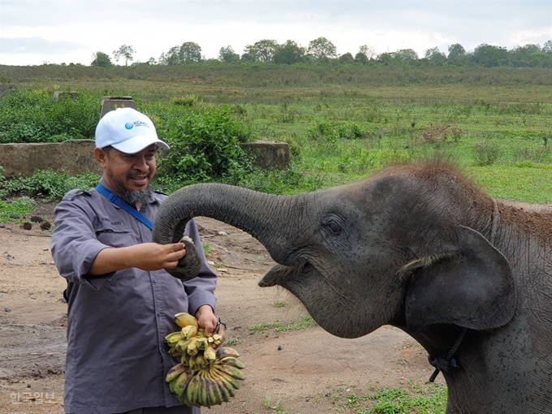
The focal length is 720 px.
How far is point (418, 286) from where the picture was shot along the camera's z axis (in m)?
2.88

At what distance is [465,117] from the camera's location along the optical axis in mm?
27672

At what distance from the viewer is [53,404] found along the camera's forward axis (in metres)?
5.08

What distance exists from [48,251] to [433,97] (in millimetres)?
34628

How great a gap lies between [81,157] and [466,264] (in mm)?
10270

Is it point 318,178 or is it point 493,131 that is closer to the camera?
point 318,178

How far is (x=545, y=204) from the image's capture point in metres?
3.70

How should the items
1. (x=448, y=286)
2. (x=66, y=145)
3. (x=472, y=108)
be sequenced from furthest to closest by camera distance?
(x=472, y=108) → (x=66, y=145) → (x=448, y=286)

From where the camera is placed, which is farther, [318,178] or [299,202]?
[318,178]

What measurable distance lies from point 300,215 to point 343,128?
18888mm

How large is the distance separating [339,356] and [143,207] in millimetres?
2936

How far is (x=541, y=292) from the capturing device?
2.79m

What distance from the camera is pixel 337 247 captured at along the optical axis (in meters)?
3.04

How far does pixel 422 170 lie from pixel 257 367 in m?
3.10

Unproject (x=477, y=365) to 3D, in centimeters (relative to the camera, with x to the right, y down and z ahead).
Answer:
(81, 64, 289)

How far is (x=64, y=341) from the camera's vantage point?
622cm

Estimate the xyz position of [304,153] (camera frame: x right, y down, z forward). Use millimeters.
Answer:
(673, -1262, 16859)

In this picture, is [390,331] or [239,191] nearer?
[239,191]

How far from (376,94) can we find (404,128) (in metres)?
21.2

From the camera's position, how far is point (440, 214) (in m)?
2.88

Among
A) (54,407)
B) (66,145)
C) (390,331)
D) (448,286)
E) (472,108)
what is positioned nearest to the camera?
(448,286)

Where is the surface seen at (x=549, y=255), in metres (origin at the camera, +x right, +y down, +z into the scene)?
(1.09, 0.19, 2.88)

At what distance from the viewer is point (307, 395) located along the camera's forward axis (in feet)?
16.9
